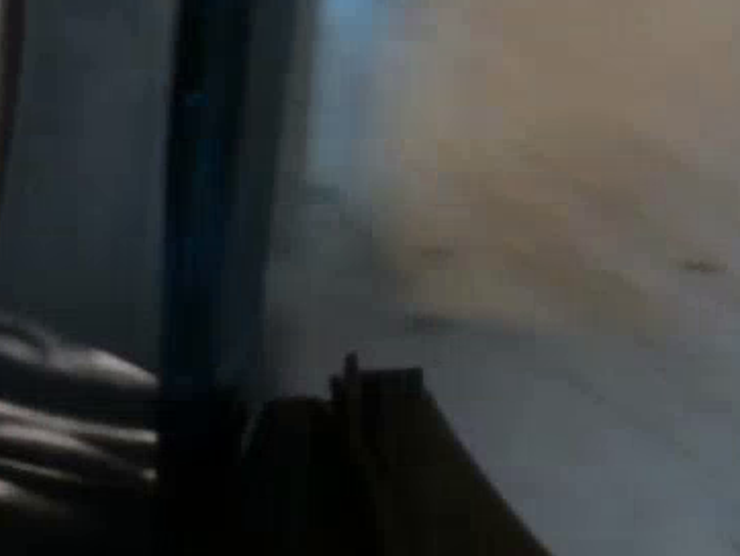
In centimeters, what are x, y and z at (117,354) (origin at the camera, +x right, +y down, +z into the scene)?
(-2.0, 0.6, 10.0)

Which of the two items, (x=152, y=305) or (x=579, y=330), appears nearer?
(x=152, y=305)

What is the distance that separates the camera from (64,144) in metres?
0.10

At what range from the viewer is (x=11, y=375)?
0.10 meters

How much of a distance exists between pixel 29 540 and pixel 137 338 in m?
0.02

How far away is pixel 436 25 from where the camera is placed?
0.365 feet

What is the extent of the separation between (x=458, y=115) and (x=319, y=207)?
0.02 meters

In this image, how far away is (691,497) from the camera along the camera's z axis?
0.411ft

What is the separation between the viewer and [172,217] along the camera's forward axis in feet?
0.32

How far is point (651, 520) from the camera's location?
127 millimetres

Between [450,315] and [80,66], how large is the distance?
0.147 ft

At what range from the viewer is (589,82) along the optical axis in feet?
0.36

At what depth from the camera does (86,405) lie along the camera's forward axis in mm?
101

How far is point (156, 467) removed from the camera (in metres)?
0.10

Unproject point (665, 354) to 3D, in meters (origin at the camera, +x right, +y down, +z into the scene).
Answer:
(0.028, 0.007, 0.120)

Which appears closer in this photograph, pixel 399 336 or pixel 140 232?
pixel 140 232

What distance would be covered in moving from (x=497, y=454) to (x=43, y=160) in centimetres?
5.5

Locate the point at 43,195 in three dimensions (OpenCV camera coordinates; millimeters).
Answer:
(-26, -7, 98)

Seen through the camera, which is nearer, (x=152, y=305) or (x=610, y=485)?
(x=152, y=305)

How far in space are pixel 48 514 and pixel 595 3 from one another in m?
0.06

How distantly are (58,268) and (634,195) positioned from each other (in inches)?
2.04
